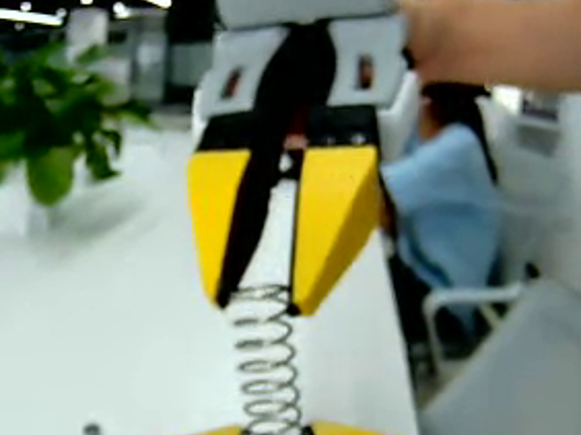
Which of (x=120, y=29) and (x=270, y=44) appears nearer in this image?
(x=270, y=44)

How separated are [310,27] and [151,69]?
559.1cm

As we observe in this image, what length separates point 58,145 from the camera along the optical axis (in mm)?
551

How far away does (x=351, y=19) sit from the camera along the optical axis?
0.172 meters

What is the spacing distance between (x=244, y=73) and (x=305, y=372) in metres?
0.302

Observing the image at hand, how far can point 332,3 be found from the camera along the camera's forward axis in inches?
6.54

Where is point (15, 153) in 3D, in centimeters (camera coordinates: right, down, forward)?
(-37.4, -8.9, 50.8)

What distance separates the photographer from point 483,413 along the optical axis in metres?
0.278

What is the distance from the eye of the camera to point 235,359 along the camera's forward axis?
395mm

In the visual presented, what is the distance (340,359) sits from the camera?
41.0cm

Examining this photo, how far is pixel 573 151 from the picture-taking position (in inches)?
87.07

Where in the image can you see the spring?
(268, 367)

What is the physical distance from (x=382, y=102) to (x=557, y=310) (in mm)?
231

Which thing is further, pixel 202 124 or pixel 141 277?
pixel 141 277

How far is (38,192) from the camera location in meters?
0.540

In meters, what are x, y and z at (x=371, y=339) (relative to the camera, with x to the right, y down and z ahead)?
(0.088, 0.130, 0.452)

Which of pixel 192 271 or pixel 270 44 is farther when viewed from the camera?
pixel 192 271

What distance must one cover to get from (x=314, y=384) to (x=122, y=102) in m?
0.496
